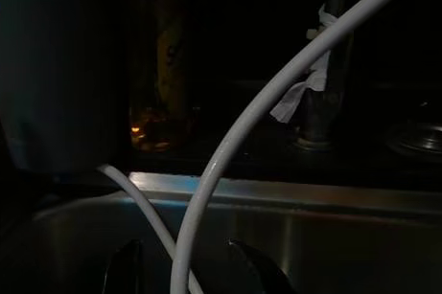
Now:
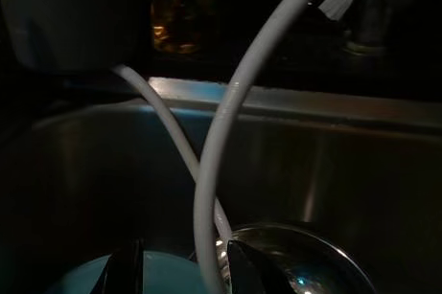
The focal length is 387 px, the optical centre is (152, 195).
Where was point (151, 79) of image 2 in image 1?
[132, 173]
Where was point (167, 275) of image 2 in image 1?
out of view
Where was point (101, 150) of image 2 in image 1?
[88, 239]
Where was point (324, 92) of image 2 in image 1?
[281, 182]
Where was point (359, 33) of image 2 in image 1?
[305, 132]
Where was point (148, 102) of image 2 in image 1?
[129, 195]
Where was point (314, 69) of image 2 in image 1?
[271, 163]
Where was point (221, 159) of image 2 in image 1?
[192, 252]
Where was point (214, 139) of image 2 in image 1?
[185, 235]
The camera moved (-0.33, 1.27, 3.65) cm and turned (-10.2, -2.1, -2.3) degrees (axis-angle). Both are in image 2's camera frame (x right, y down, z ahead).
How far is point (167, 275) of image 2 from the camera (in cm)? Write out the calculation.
Same point in image 1: out of view, so can't triangulate
Estimated depth: about 32.1 cm
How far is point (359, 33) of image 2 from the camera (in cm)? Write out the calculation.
Same point in image 1: (305, 132)
Lens distortion: small
With the camera's turn undone = (305, 132) rotated by (10.2, 2.1, 2.3) degrees = (333, 64)
Disparity in y = 64 - 33 = 31 px
Pixels from centre = 64 - 195 = -131 px
Depth = (focal length * move down - pixels from centre * move ahead) / disparity = (387 * 1.27 - (-131) * 3.65) / 31 = (491.49 - (-478.15)) / 31 = 969.64 / 31 = 31.3 cm
